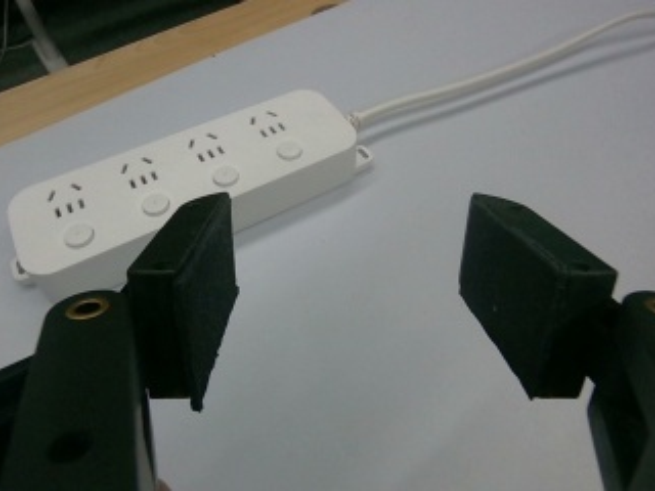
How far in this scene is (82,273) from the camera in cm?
22.6

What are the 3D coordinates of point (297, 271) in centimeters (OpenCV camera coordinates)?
(-1.8, 1.5, 26.1)

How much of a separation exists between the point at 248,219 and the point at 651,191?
10.60 inches

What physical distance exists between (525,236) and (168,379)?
72 mm

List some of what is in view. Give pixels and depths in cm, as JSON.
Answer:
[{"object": "white power strip", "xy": [181, 185], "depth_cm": 25.1}]

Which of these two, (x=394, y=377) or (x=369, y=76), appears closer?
(x=394, y=377)

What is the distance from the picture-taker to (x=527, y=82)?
1.232ft

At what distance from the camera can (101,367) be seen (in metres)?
0.061

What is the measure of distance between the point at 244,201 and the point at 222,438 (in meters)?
0.125

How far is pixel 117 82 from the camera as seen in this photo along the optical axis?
1.283 ft

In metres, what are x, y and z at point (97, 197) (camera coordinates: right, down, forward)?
(-0.129, -0.027, 0.244)

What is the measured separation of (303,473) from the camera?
198 mm

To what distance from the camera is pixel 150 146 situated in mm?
269

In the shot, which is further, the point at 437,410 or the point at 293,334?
the point at 293,334

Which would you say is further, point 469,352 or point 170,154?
point 170,154

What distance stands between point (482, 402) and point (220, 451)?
127 mm

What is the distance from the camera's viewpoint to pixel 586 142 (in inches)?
13.05

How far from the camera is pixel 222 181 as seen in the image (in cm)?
25.1
